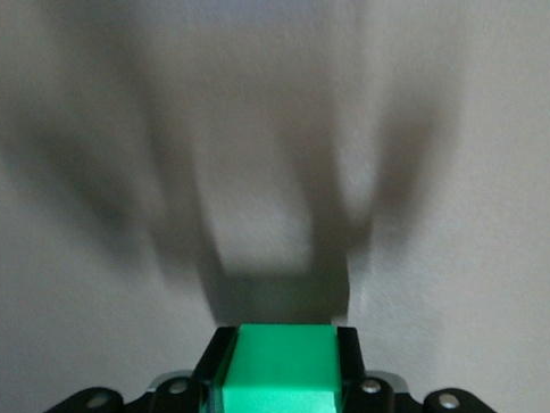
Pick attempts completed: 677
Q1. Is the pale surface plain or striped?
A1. Plain

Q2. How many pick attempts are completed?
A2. 677 pick attempts

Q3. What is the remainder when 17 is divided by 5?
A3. The remainder is 2.

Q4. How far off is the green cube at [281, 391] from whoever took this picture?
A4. 13 cm

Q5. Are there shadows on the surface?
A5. Yes, several dark shadows.

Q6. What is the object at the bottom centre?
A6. Block

